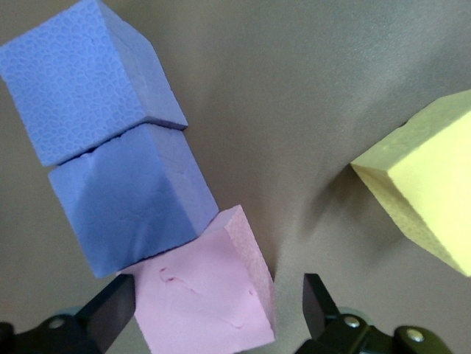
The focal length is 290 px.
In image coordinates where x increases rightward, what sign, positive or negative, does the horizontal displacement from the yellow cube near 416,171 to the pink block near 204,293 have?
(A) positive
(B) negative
B

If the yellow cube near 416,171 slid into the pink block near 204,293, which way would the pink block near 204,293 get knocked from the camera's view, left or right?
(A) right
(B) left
B

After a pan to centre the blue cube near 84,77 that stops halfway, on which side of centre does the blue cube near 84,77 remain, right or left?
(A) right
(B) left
B

